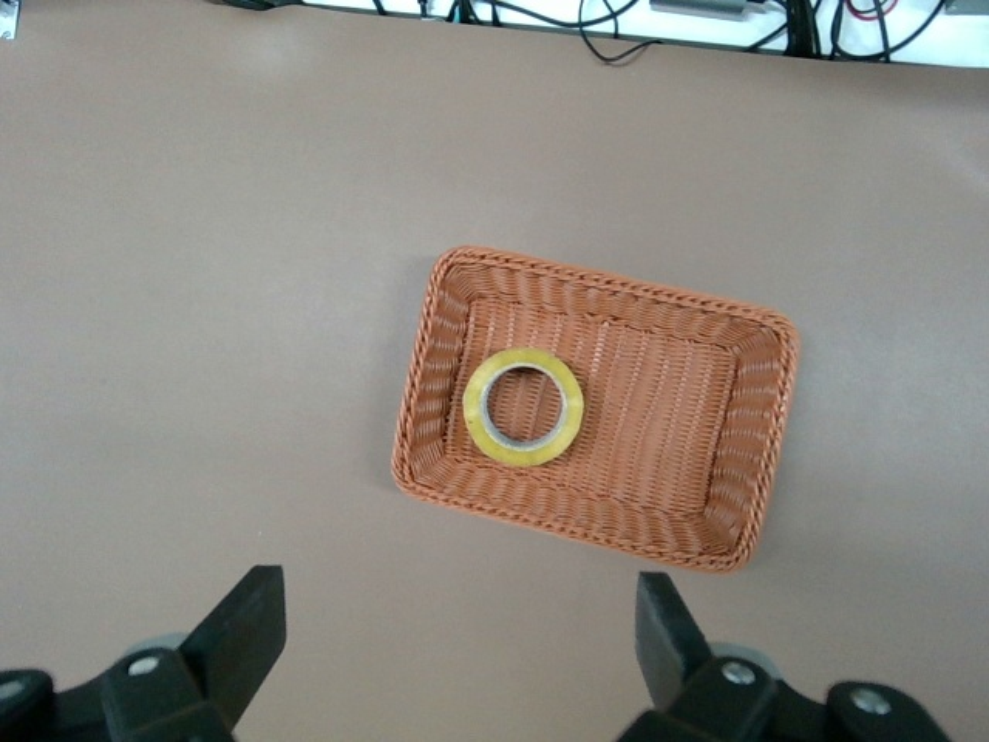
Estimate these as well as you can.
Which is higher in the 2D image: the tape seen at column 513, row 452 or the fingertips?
In the 2D image, the tape seen at column 513, row 452 appears higher than the fingertips.
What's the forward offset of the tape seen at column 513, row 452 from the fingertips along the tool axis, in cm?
Something like 42.4 centimetres.
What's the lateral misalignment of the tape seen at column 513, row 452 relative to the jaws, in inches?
It's 0.9 inches right.
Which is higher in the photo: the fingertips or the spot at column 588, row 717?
In the photo, the fingertips appear higher than the spot at column 588, row 717.
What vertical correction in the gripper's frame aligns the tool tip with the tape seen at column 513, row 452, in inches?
You'd move 1.9 inches down.
